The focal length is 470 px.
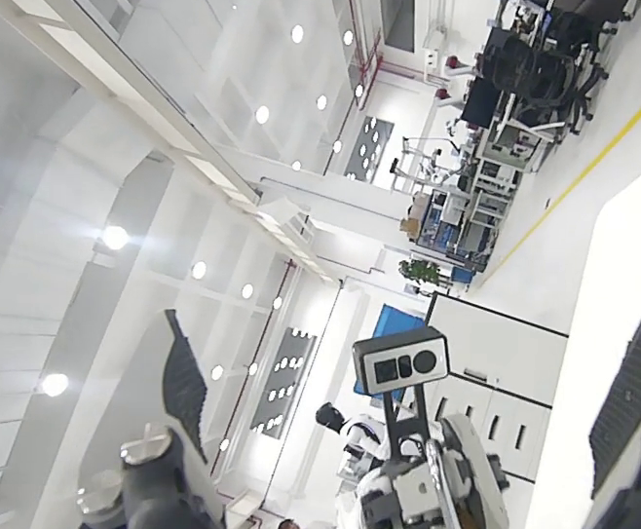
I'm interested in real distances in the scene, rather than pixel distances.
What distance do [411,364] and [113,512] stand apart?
0.917 feet

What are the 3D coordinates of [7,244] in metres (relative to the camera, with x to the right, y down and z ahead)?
(-2.439, -0.168, 3.879)

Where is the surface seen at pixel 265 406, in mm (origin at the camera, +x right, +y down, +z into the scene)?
(-851, 2273, 7618)

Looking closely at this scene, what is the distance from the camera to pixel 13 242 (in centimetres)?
388.1

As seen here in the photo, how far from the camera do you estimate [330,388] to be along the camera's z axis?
24.617 ft

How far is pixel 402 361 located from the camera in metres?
0.348

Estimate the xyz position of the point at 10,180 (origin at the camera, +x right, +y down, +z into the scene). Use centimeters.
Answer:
(-246.8, -67.8, 397.0)

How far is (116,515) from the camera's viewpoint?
3.63 inches

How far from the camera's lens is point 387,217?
256.72 inches

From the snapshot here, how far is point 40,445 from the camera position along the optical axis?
4.804m

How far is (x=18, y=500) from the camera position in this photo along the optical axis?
4.820 metres

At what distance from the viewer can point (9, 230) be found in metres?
3.899

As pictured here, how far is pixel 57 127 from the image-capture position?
399.2cm

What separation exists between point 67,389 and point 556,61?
19.038 ft
